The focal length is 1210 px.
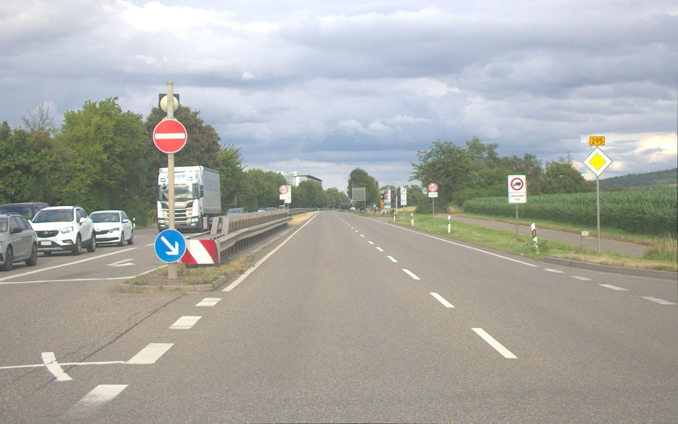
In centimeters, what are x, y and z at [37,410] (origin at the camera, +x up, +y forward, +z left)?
(-151, 911, 225)

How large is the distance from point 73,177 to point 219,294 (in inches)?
2387

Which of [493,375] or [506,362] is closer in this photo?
[493,375]

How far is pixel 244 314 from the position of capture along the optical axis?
16.8m

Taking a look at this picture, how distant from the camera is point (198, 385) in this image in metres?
10.4

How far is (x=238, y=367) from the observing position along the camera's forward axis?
454 inches

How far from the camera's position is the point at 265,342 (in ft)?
44.2

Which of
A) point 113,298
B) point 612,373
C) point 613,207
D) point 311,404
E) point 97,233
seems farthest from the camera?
point 613,207

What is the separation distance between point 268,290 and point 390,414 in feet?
40.8

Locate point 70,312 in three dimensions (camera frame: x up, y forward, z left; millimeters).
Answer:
(-1484, 17266, 3800)

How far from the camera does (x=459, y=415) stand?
9.00 m

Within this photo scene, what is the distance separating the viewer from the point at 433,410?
30.3 feet

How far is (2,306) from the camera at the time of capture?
1883 centimetres

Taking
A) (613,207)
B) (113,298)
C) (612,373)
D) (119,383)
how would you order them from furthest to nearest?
(613,207) → (113,298) → (612,373) → (119,383)

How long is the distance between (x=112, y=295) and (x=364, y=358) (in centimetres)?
884

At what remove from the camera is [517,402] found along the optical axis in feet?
31.3

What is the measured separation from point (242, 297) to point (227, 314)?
9.33 ft

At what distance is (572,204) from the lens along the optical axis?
76.9 metres

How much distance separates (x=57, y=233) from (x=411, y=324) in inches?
1000

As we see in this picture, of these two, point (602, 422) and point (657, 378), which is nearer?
point (602, 422)

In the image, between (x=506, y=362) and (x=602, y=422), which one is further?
(x=506, y=362)

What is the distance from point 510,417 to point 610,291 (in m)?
13.8

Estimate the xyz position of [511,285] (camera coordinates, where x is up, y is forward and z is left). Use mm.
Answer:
(-1482, 23254, -3354)
